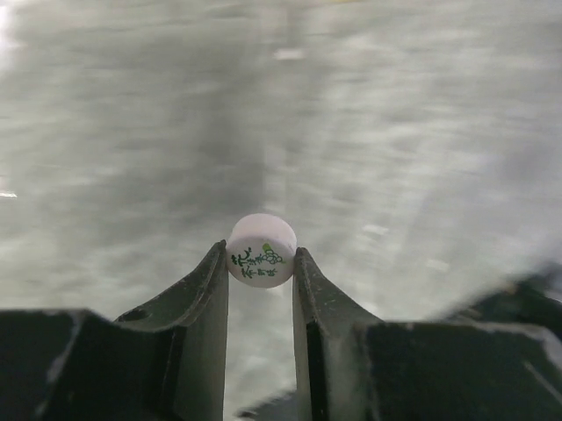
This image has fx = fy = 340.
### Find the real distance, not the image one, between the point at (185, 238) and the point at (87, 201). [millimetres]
Roughly 51 mm in a straight line.

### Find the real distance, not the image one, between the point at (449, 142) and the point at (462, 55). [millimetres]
Roughly 62 mm in a straight line.

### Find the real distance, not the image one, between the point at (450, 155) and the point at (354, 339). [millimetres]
Roughly 274 mm in a straight line.

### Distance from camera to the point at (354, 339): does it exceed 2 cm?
yes

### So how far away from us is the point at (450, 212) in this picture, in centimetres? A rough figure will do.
30 cm from the camera.

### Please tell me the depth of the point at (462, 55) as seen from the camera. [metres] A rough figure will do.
Maybe 0.24 m.

